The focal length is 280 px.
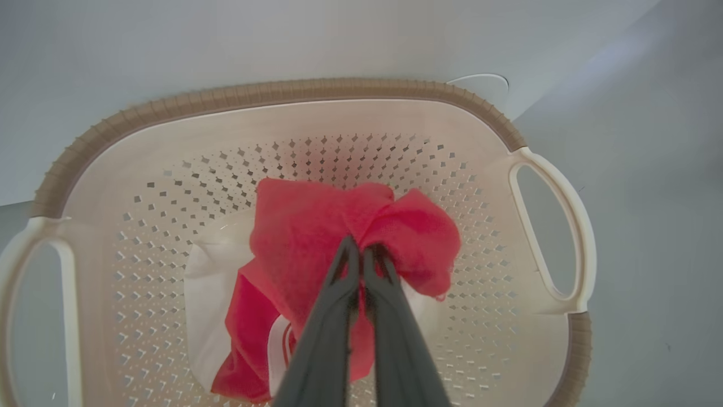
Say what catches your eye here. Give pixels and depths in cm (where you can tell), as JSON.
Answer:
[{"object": "soft red-and-white garment", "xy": [317, 238]}, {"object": "cream perforated plastic basket", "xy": [282, 92], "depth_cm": 16.9}]

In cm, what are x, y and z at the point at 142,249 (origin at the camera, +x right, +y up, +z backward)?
(-14.5, -2.1, -17.5)

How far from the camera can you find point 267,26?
0.13 metres

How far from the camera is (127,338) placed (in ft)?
0.50

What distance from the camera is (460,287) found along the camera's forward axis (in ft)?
0.90

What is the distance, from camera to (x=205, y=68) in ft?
0.49

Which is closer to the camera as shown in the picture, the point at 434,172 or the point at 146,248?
the point at 146,248

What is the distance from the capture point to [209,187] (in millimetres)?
221

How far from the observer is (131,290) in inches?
6.46

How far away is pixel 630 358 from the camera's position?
0.37 meters

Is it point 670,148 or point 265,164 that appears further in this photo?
point 670,148

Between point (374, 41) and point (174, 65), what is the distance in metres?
0.11

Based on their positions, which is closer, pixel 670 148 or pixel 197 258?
pixel 197 258

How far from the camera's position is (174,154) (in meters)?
0.17

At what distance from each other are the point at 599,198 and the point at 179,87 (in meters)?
0.56

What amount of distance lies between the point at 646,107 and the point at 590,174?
0.26 metres

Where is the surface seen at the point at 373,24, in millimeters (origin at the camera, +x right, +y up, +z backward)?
(5, 94, -130)
